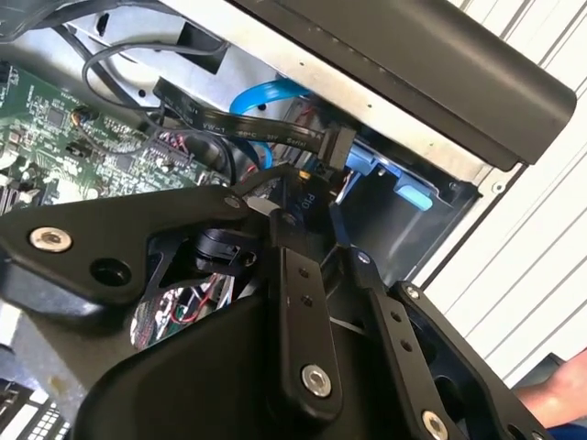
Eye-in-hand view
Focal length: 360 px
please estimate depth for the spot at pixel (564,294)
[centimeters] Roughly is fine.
35
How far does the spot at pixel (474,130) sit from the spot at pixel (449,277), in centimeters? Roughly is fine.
24
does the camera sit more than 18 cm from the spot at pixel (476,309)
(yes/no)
yes
